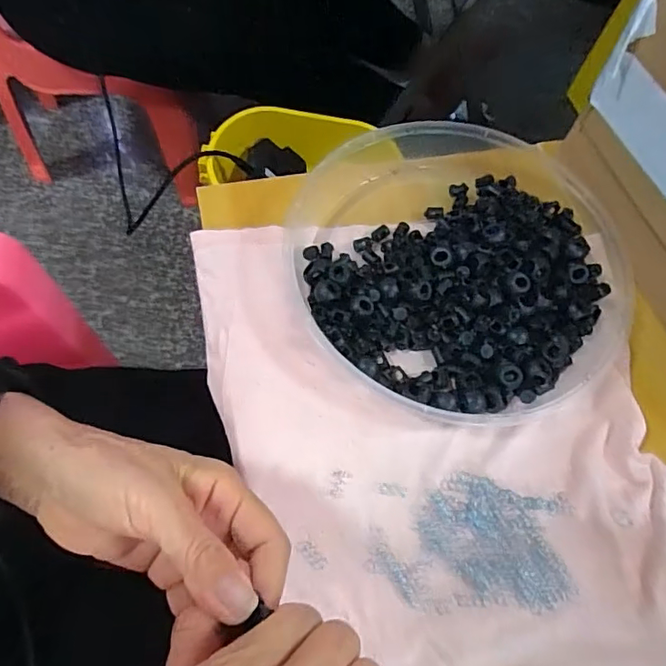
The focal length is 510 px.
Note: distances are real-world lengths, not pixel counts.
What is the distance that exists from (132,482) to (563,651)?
0.24 m

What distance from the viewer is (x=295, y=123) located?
0.64 m

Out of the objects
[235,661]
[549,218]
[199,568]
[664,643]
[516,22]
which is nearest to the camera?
[235,661]

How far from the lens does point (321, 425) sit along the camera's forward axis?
0.33 m

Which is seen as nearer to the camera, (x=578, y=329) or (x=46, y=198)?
(x=578, y=329)

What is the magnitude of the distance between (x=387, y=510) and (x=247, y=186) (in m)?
0.27

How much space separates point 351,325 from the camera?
13.38 inches

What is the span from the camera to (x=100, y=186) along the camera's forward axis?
1012 millimetres

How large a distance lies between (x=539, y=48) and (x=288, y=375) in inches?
64.96

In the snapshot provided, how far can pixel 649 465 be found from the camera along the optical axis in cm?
32.2

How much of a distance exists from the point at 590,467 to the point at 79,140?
1.11m

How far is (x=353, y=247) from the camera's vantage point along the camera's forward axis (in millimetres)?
379

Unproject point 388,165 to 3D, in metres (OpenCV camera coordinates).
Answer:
(0.045, -0.138, 0.418)

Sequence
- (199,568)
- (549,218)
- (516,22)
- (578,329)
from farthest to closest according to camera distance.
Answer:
1. (516,22)
2. (549,218)
3. (578,329)
4. (199,568)

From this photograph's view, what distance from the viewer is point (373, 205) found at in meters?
0.41

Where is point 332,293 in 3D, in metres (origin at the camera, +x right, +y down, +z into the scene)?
(0.000, -0.027, 0.342)

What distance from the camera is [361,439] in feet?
1.05

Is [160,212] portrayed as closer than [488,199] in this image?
No

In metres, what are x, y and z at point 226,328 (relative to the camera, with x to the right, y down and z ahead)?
(-0.072, -0.003, 0.344)

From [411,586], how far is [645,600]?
136 millimetres

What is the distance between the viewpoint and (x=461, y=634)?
10.93 inches

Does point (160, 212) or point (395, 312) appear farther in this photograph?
point (160, 212)

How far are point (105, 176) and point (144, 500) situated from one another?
963 millimetres
